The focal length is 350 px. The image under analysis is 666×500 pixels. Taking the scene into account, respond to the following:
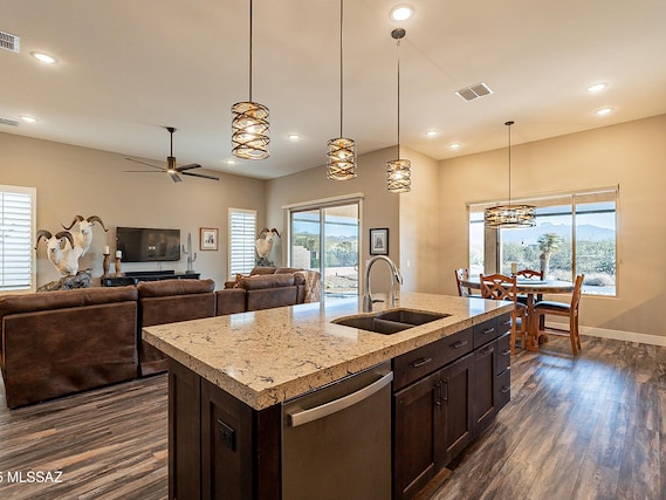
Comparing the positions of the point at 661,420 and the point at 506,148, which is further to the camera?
the point at 506,148

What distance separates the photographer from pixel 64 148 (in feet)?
19.8

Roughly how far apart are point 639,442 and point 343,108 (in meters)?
4.24

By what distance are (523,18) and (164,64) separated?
3302mm

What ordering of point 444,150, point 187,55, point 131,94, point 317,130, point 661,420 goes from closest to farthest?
point 661,420 < point 187,55 < point 131,94 < point 317,130 < point 444,150

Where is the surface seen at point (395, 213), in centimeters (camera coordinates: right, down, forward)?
(108, -63, 598)

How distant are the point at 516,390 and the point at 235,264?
258 inches

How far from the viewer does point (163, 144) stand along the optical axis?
239 inches

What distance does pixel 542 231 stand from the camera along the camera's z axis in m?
5.85

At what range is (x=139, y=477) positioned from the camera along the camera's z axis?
2.04 metres

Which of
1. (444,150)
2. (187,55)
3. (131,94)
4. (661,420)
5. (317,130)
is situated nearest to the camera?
(661,420)

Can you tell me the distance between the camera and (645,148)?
4816 mm

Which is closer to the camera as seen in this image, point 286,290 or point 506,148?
point 286,290

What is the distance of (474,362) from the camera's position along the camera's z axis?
219 centimetres

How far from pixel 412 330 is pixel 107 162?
6899 millimetres

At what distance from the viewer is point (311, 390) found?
120cm

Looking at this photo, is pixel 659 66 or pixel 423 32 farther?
pixel 659 66

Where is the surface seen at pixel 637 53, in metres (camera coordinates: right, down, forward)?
(2.86, -1.85, 3.24)

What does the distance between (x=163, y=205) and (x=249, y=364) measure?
269 inches

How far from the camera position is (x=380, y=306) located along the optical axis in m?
2.46

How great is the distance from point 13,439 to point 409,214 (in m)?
5.51

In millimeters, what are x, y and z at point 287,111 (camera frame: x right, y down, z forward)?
(-608, -1844, 4625)

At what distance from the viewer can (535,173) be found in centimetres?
576
